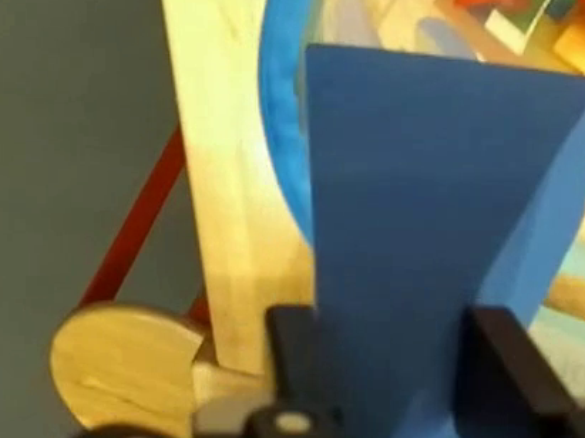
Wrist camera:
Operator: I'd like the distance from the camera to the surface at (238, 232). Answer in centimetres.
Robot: 70.7 centimetres.
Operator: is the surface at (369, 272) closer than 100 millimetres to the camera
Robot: No.
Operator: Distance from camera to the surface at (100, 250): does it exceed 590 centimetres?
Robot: No.
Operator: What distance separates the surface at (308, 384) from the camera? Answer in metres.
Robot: 0.139 metres.
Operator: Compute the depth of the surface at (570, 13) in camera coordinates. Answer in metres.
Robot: 0.443 metres.
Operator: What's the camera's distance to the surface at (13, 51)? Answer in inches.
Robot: 81.5 inches.
